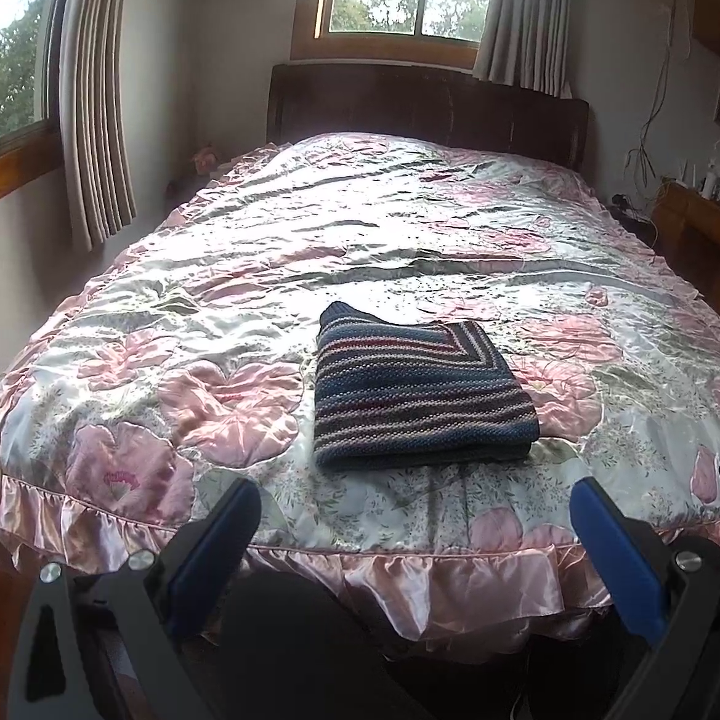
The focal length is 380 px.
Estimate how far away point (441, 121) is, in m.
1.691
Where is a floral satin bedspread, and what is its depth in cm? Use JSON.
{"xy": [168, 381], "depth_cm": 44.9}
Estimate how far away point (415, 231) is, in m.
1.033
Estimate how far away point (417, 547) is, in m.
0.371
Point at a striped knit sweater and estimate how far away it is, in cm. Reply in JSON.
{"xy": [401, 395], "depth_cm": 44.7}
